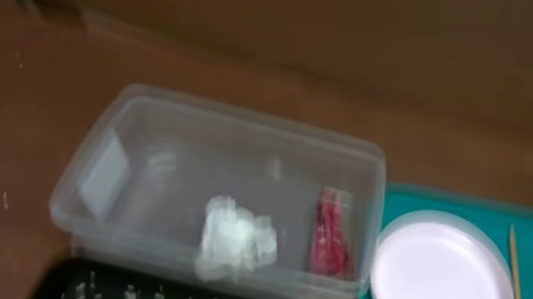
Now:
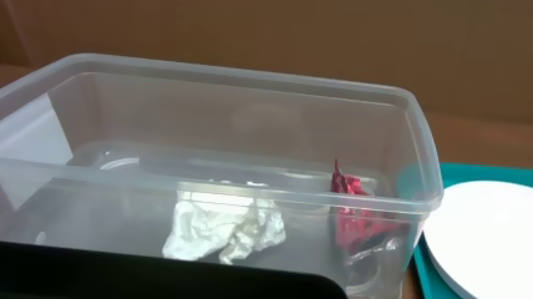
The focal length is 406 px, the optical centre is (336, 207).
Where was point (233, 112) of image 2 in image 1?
[249, 141]
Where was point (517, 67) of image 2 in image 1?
[506, 93]
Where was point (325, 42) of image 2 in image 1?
[340, 44]
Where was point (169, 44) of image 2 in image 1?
[202, 17]
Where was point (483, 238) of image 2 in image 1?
[415, 264]
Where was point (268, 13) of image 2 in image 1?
[291, 11]
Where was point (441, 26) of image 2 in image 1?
[444, 51]
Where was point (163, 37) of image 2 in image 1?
[197, 11]
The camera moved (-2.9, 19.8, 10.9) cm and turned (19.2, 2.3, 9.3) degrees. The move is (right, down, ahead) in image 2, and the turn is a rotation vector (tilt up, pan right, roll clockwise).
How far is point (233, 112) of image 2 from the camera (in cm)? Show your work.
Match in image 1: (249, 141)
Lens distortion: small
With the camera's turn undone = (249, 141) rotated by (-19.2, -2.3, -9.3) degrees = (232, 294)
Parallax in y = 294 - 112 = 182 px
Pixels from centre = 294 - 207 = 87 px
Depth = (focal length * move down - pixels from centre * move ahead) / parallax = (406 * 19.8 - 87 * 10.9) / 182 = (8038.8 - 948.3) / 182 = 7090.5 / 182 = 39.0 cm
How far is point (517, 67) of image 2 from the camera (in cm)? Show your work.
Match in image 1: (506, 93)
Lens distortion: small
With the camera's turn undone = (506, 93) rotated by (-19.2, -2.3, -9.3) degrees = (471, 209)
Parallax in y = 209 - 67 = 142 px
Pixels from centre = 209 - 207 = 2 px
Depth = (focal length * move down - pixels from centre * move ahead) / parallax = (406 * 19.8 - 2 * 10.9) / 142 = (8038.8 - 21.8) / 142 = 8017 / 142 = 56.5 cm
